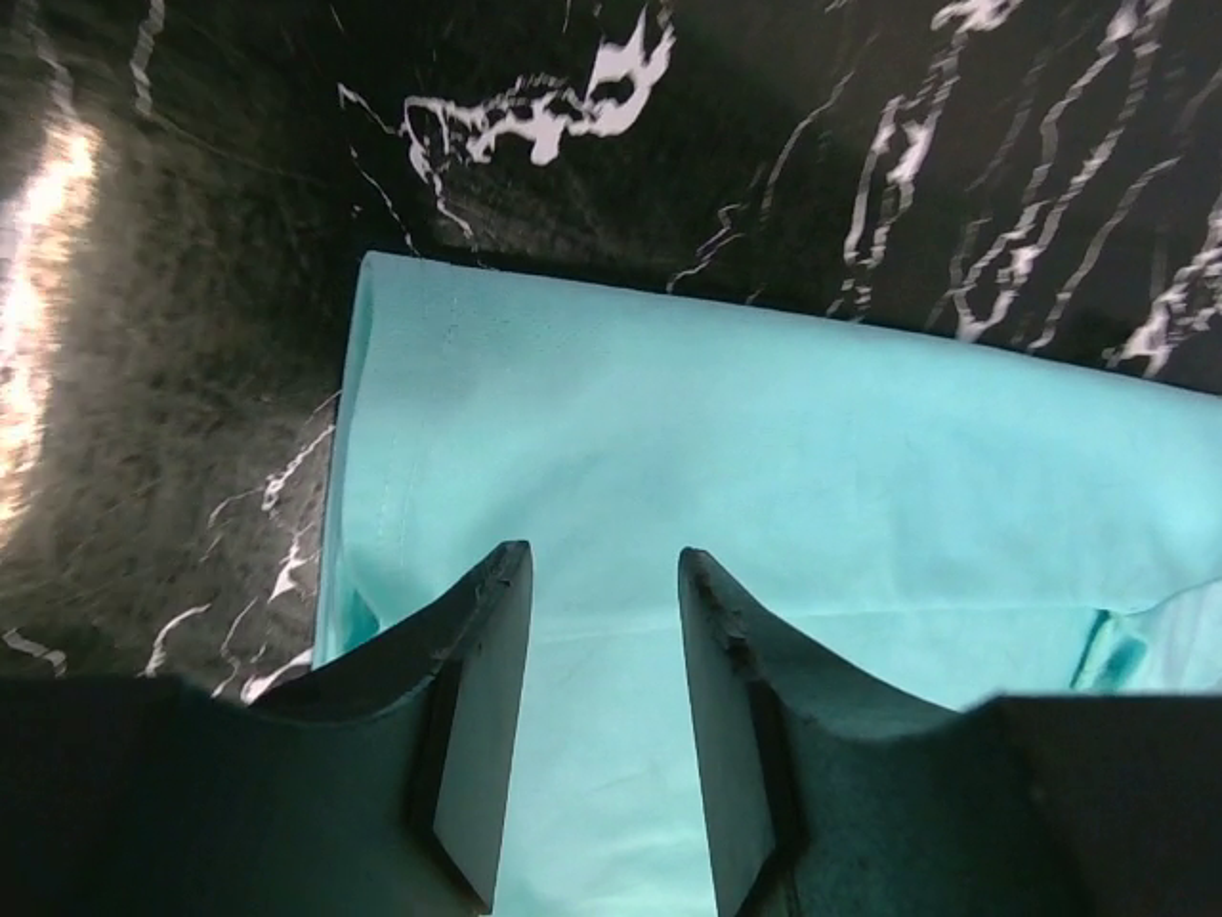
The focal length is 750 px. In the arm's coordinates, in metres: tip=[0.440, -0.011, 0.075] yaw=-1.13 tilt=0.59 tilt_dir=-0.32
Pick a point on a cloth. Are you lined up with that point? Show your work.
Cloth: pixel (940, 505)
Going straight down, the gripper lands at: (512, 447)
Gap right in the picture: about 0.165 m
Gap up in the picture: about -0.051 m
Picture right, in the arm's axes = (cos(yaw), sin(yaw)) = (cos(-1.13), sin(-1.13)) = (0.427, -0.904)
Picture up, in the arm's axes = (-sin(yaw), cos(yaw)) = (0.904, 0.427)
Move = gap right * picture right + gap up * picture up = 0.165 * (0.427, -0.904) + (-0.051) * (0.904, 0.427) = (0.024, -0.171) m
New position = tip + move = (0.440, -0.011) + (0.024, -0.171) = (0.464, -0.182) m
Length of the move = sqrt(0.024^2 + (-0.171)^2) = 0.173 m
Lined up (within 0.02 m)? 0.173 >= 0.02, so no
